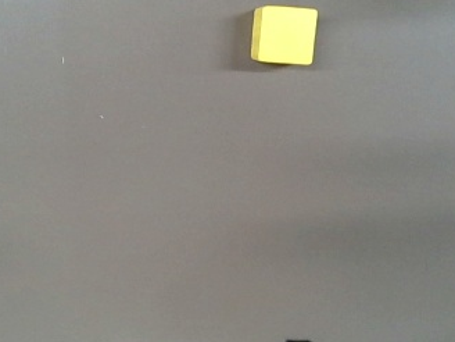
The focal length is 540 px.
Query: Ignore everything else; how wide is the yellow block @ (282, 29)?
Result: about 2.1 in
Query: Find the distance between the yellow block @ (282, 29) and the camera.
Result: about 18.8 in
